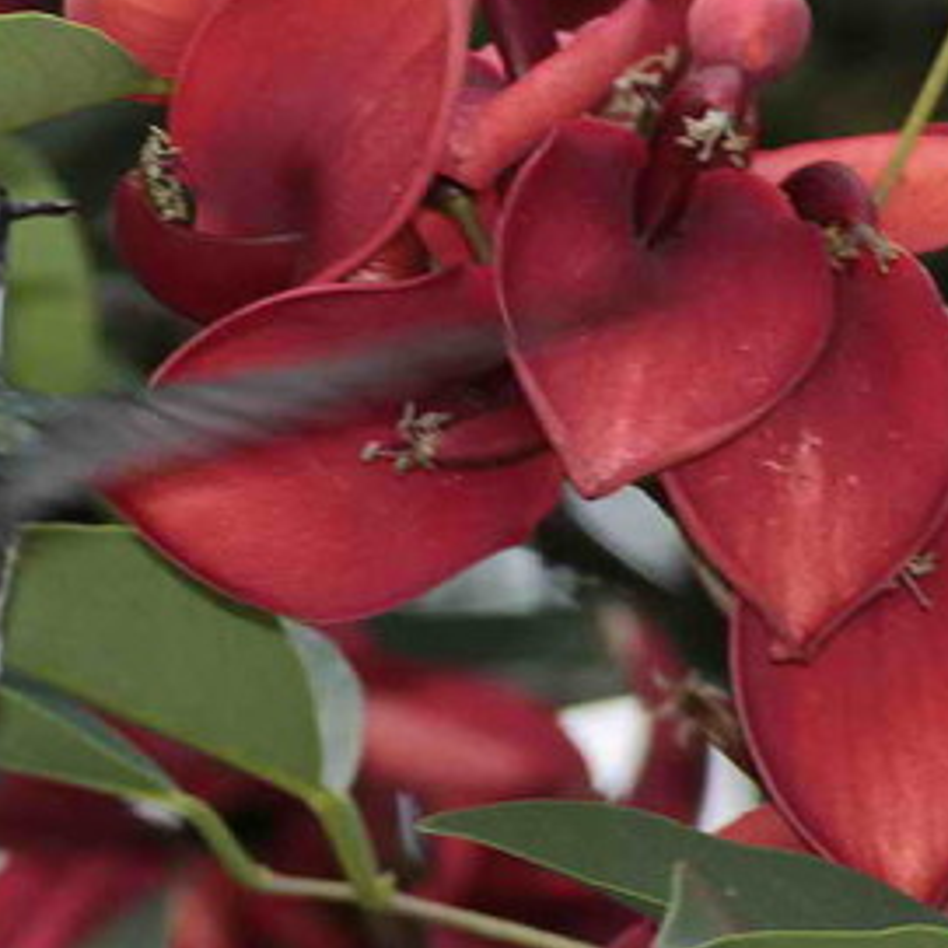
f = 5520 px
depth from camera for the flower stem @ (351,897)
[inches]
About 23.1 in
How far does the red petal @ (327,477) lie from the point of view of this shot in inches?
About 20.9 in
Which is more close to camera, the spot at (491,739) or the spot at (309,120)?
The spot at (309,120)
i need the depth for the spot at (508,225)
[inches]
About 20.0 in
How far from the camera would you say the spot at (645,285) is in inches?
About 20.5 in
